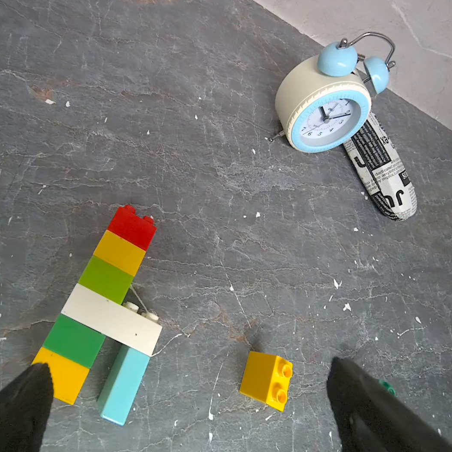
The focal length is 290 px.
- Making a two-panel strip of the light blue brick at (118, 394) and the small yellow two-stud brick at (267, 374) arranged as they are in the photo, which panel goes on the left, the small yellow two-stud brick at (267, 374) or the light blue brick at (118, 394)?
A. the small yellow two-stud brick
B. the light blue brick
- B. the light blue brick
- Which direction of camera yaw, left or right, would take the light blue brick at (118, 394) farther from the middle of the image?
A. right
B. left
- A. right
